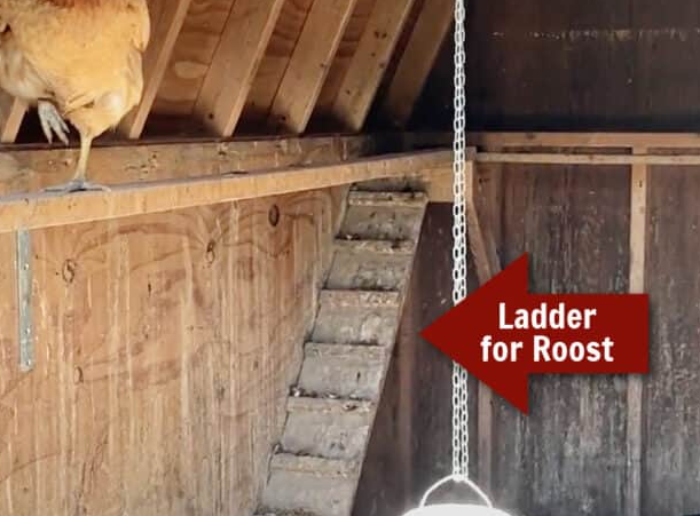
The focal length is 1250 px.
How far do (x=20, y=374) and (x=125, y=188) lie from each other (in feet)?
1.47

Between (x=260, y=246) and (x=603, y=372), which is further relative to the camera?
(x=603, y=372)

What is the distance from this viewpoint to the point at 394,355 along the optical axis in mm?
4509

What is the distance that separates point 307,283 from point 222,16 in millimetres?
1142

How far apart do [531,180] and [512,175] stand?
0.07 meters

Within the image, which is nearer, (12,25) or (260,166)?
(12,25)

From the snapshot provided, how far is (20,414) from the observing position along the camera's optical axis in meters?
2.45

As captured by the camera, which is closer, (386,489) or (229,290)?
(229,290)

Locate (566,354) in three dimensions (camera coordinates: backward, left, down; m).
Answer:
(-4.45, -0.77, 0.34)

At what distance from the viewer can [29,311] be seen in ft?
7.95

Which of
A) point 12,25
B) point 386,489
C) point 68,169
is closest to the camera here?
point 12,25

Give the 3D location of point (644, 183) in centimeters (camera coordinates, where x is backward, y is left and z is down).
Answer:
(-425, -101, -26)

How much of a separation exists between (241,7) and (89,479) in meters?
1.09

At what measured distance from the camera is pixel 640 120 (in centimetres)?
424

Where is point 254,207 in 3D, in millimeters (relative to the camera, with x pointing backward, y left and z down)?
(-3394, 258, -137)

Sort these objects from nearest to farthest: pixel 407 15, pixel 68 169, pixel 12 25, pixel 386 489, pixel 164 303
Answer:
pixel 12 25 → pixel 68 169 → pixel 164 303 → pixel 407 15 → pixel 386 489

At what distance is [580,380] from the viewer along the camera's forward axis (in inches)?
175

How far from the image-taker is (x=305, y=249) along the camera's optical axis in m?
3.71

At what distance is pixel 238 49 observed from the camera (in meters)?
2.84

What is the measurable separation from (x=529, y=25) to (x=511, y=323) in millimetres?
1056

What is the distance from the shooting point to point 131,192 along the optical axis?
2.26 meters

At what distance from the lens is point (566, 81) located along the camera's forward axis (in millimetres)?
4303

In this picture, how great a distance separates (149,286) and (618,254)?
2.01 meters
